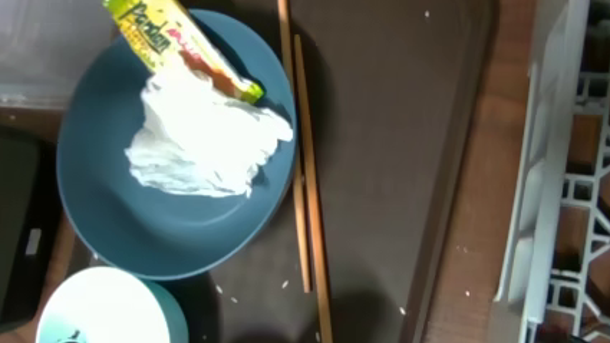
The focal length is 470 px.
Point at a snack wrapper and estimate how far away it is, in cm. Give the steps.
Pixel: (164, 35)
Edge pixels: (154, 72), (199, 29)
Span in the image = √((199 − 154)² + (72 − 29)²) = 62 px
Actual span ≈ 4.8 cm
Distance = focal length × actual span / span in the image = 470 × 4.8 / 62 = 36.4 cm
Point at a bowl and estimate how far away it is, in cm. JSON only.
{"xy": [161, 234], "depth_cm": 37.9}
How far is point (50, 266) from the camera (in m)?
0.416
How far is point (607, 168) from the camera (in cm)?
28.4
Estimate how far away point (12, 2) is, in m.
0.462
